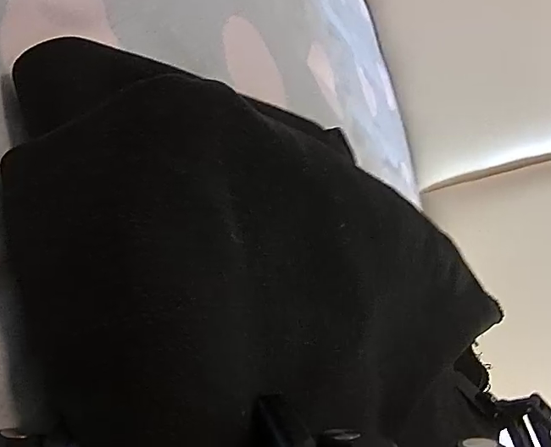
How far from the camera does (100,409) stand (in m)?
0.12

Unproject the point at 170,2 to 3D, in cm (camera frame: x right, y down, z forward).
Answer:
(-4.1, -9.0, 24.4)

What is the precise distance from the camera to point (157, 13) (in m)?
0.23

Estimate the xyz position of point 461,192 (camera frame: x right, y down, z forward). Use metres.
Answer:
(0.259, -0.044, 0.851)

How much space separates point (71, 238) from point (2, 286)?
0.70 inches

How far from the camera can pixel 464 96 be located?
34.25 inches

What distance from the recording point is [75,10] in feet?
0.56

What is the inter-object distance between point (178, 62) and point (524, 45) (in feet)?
2.47

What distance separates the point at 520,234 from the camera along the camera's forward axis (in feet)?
2.64

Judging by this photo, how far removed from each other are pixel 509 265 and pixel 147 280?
761 mm

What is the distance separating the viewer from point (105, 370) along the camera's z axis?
0.12 metres

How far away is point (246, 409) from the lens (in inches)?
5.20

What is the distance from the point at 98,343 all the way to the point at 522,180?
0.80m

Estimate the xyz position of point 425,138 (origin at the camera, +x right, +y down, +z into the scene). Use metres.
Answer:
(0.217, -0.122, 0.885)

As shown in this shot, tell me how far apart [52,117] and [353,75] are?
20.49 inches

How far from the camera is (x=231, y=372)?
0.13 meters

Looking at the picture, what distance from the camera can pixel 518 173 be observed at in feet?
2.70
